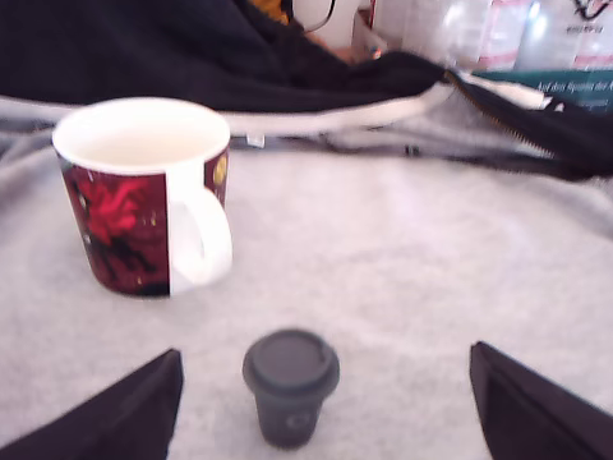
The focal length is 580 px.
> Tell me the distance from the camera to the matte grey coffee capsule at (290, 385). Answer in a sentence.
The matte grey coffee capsule at (290, 385) appears at a camera distance of 21.3 cm.
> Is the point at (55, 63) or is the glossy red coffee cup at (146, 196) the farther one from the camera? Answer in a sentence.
As for the point at (55, 63) and the glossy red coffee cup at (146, 196), the farther away is the point at (55, 63).
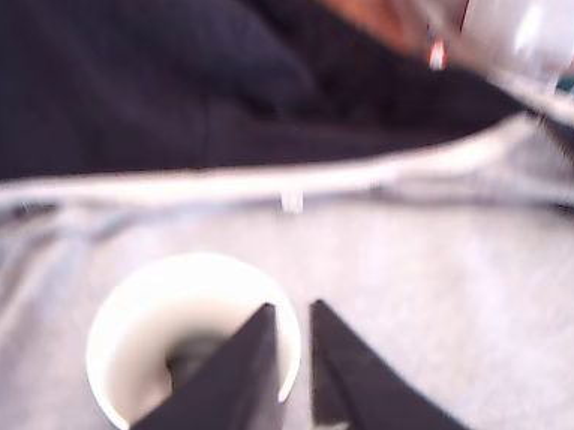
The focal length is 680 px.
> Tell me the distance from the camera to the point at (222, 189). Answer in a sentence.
The point at (222, 189) appears at a camera distance of 38.3 cm.
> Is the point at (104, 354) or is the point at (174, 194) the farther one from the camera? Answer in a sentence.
As for the point at (104, 354) and the point at (174, 194), the farther away is the point at (174, 194).
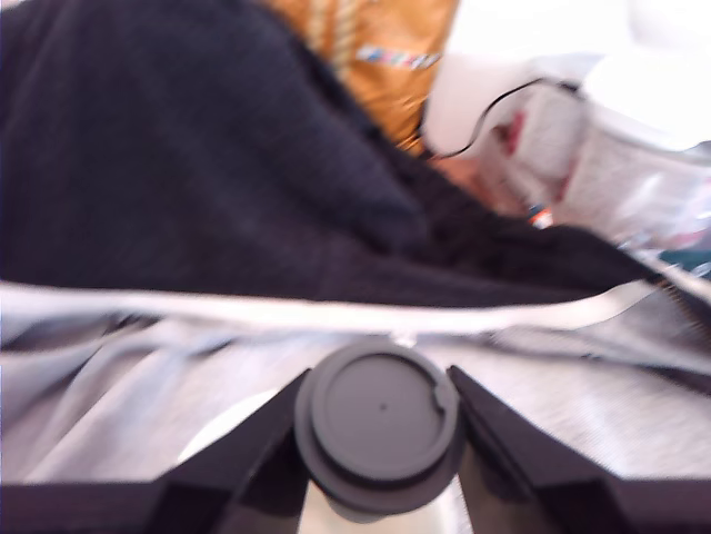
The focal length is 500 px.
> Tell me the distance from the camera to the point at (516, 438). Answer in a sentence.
The point at (516, 438) appears at a camera distance of 9.1 cm.
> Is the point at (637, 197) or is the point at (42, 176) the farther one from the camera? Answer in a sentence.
As for the point at (637, 197) and the point at (42, 176), the farther away is the point at (637, 197).
